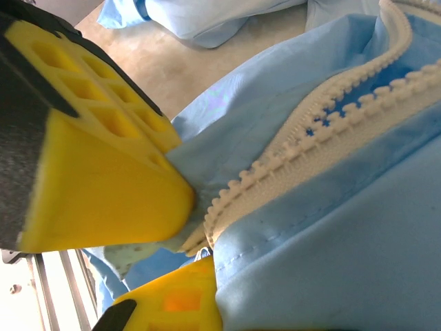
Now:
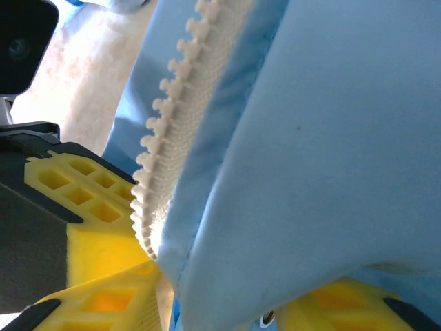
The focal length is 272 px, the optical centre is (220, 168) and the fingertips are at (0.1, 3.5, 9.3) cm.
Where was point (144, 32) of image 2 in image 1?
[204, 71]
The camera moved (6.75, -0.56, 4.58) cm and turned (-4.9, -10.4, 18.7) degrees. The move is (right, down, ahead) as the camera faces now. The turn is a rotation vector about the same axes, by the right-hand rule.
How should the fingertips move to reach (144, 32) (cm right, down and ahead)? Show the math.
In image 1: (204, 71)
Lens distortion: small
Without the rotation = (204, 71) rotated by (4.9, 10.4, -18.7) degrees = (218, 47)
Shift in x = 218 - 144 = 74 px
Pixels from centre = 218 - 220 = -2 px
Depth = (focal length × move right - pixels from centre × move ahead) / shift = (272 × 6.75 - (-2) × 4.58) / 74 = (1836 - (-9.16)) / 74 = 1845.16 / 74 = 24.9 cm
Right of the camera ≈ -7.1 cm
Down from the camera ≈ -12.5 cm
From the fingertips = (right, down, depth) - fingertips = (-7.1, -12.5, 24.9) - (0.1, 3.5, 9.3) = (-7.2, -16.0, 15.6) cm
Between the fingers? no
